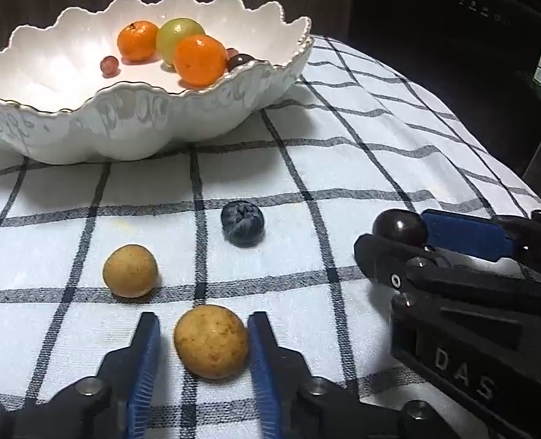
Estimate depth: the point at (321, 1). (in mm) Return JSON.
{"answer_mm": 766}
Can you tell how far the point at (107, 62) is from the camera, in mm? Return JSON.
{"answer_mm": 273}
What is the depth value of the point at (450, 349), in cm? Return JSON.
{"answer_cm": 6.9}
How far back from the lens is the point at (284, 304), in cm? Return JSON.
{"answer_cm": 14.4}
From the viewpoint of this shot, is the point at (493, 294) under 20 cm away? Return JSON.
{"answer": true}
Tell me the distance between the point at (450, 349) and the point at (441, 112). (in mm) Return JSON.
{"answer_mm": 286}
